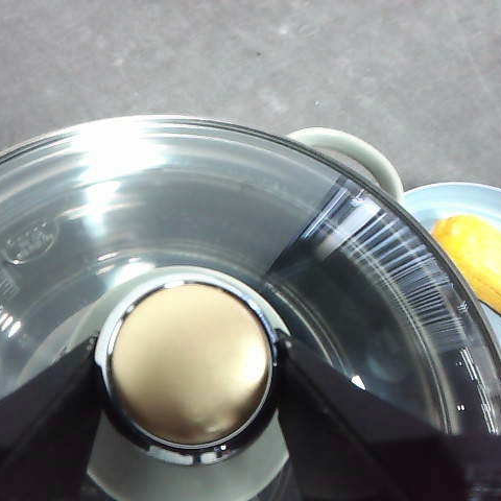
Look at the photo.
If a visual-servo error is the corn's pixel position minus the lid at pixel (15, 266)'s, does the x part of that error point right or left?

right

Which would a tape measure from the camera show a smaller reading for, the corn or the round knob?

the round knob

If you flipped this picture across its vertical axis, on which side of the lid would the round knob be: left or right?

left

If your eyes travel up the frame, which of the round knob or the corn is the final one they meet?

the corn

Sweeping your eyes across this photo in one direction, from which side, left or right, should you start so that the round knob is seen before the corn?

left

Would it be correct to say the corn sits farther from the lens than the round knob?

yes

